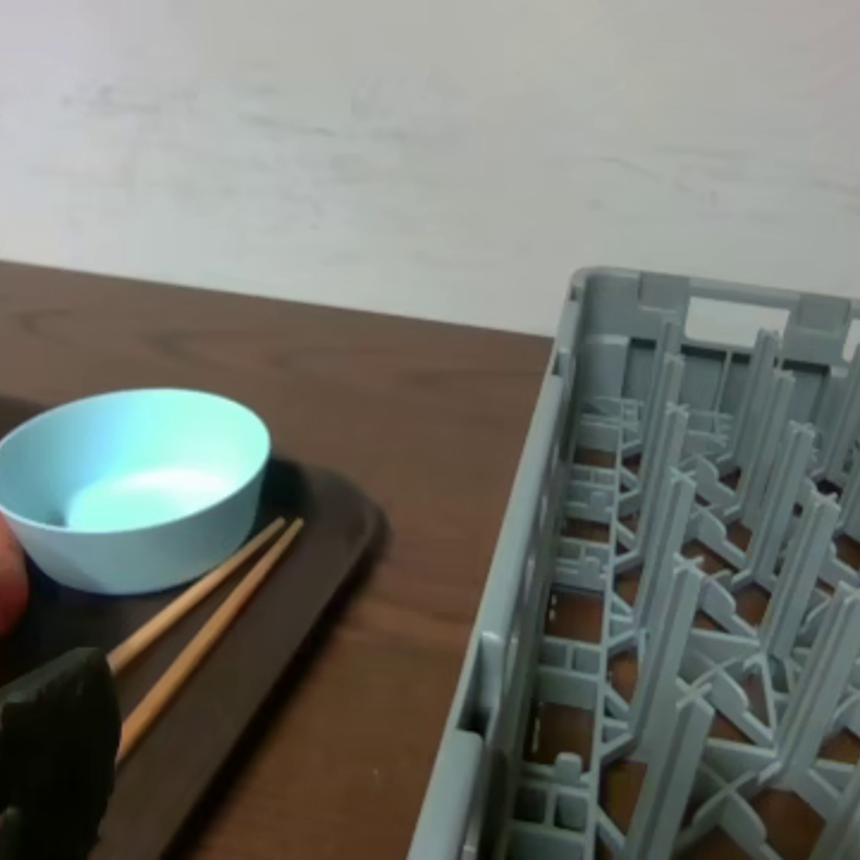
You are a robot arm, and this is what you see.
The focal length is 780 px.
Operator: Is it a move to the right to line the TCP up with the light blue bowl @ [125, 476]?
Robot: no
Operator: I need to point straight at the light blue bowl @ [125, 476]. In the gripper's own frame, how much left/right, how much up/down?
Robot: left: 0.188 m / down: 0.112 m
